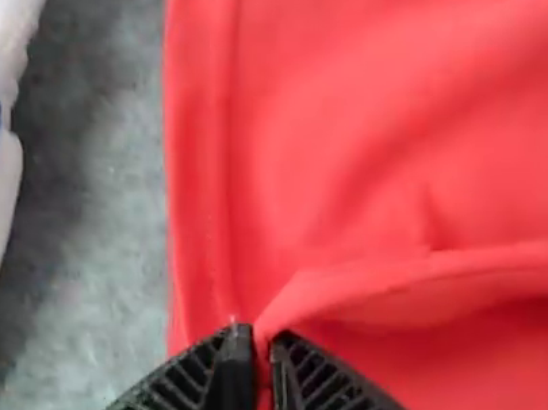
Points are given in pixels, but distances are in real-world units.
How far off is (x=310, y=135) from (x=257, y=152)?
15 millimetres

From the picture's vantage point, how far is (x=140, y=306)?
17.5 centimetres

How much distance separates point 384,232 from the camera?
0.156m

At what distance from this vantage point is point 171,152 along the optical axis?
0.536 ft

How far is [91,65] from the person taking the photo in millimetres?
184

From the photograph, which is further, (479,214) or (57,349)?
(57,349)

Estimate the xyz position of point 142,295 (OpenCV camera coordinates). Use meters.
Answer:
(-0.037, 0.026, 0.175)

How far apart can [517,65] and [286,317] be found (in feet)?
0.279

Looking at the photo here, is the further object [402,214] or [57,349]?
[57,349]

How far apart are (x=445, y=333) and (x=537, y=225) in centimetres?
3.5

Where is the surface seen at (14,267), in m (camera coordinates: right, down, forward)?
(-0.075, 0.018, 0.180)

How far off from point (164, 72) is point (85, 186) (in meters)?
0.042

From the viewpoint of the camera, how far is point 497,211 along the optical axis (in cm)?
15.4

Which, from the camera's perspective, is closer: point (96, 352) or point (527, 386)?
point (527, 386)

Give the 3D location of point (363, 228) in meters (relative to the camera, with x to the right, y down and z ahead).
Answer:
(0.023, 0.006, 0.157)

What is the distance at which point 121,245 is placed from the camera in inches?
6.98

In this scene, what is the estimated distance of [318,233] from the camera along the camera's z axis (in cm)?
15.9

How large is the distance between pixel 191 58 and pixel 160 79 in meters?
0.020

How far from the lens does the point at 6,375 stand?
0.580 ft

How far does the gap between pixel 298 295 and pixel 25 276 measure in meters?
0.089

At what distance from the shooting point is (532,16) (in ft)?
0.502
